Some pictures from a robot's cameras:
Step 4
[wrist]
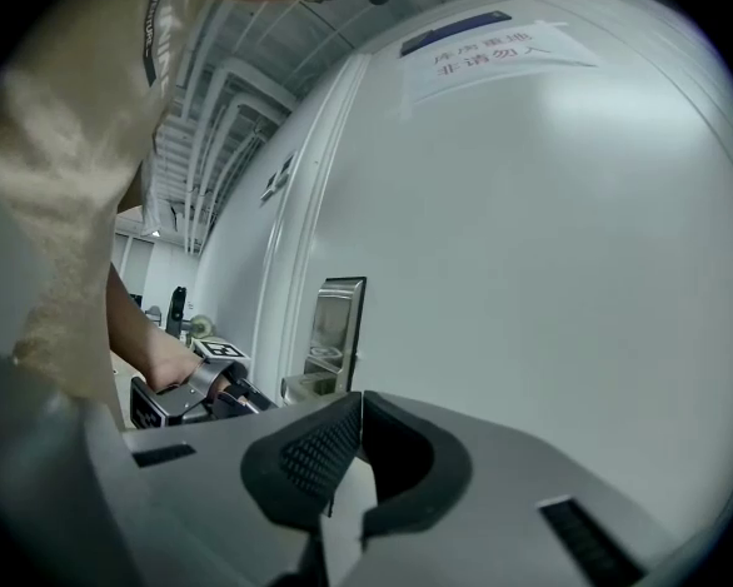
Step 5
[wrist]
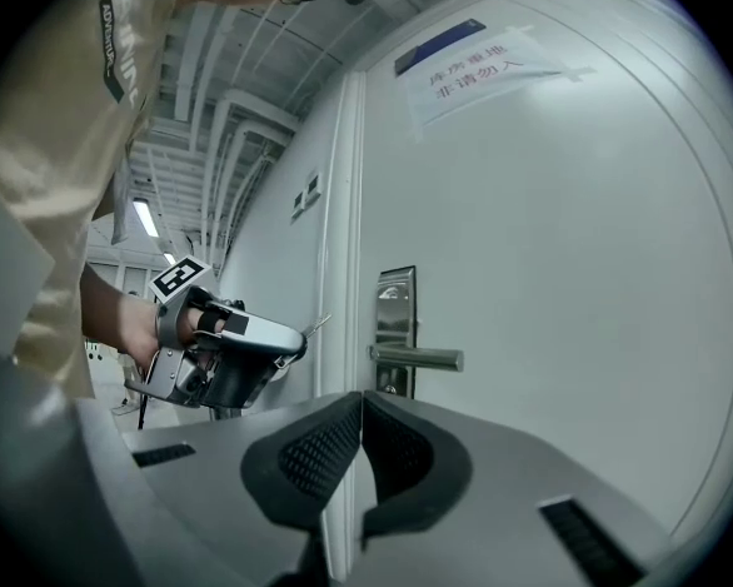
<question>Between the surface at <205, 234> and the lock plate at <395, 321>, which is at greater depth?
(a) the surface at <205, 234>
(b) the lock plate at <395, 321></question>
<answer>a</answer>
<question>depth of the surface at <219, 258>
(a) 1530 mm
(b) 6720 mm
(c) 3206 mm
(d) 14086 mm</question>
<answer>c</answer>
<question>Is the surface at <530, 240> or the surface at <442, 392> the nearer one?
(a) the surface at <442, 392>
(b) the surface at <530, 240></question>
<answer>b</answer>
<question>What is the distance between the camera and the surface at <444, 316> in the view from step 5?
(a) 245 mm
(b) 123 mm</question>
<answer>a</answer>
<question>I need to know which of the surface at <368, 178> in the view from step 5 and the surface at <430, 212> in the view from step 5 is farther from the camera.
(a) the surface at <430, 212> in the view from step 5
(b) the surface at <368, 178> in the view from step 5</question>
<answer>b</answer>
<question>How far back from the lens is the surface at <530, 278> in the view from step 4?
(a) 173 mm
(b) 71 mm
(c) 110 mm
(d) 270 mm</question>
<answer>c</answer>
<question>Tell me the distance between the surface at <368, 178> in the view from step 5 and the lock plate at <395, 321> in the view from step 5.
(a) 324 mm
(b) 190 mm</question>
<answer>a</answer>
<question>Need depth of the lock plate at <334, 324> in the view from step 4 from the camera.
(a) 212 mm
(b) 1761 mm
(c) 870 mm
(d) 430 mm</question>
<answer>a</answer>
